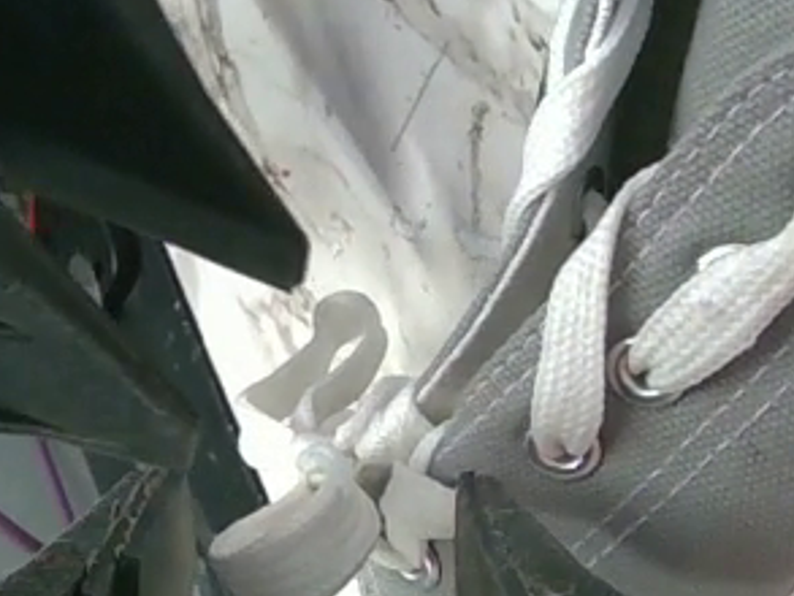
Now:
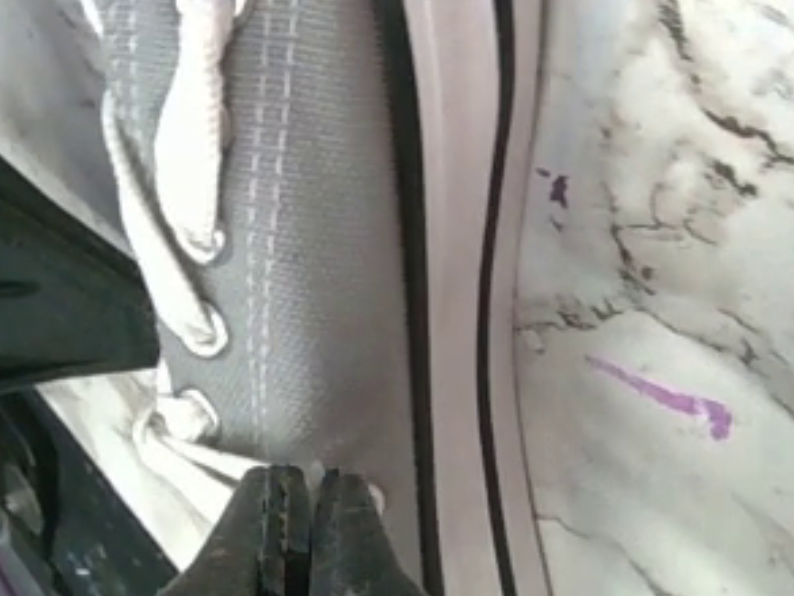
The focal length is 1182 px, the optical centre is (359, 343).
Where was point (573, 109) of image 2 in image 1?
out of view
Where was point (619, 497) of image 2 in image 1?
out of view
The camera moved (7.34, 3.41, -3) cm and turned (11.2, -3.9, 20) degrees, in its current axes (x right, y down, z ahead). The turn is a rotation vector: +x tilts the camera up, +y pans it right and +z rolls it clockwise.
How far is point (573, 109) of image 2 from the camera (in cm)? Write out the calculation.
In image 1: out of view, so can't triangulate
Estimated depth ≈ 16.4 cm
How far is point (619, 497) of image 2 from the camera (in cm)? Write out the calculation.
In image 1: out of view, so can't triangulate
Estimated depth ≈ 18.7 cm
